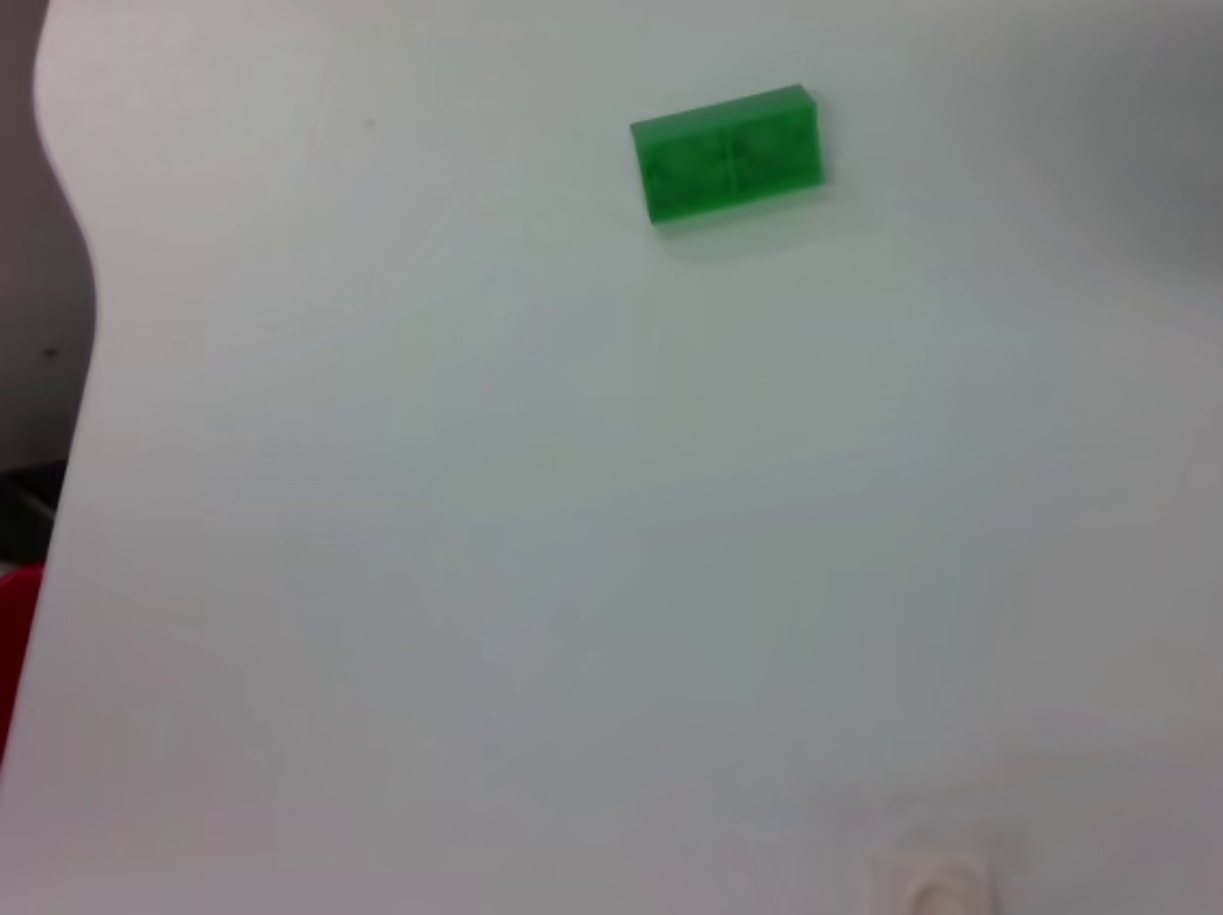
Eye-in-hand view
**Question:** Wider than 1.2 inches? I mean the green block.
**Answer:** nope

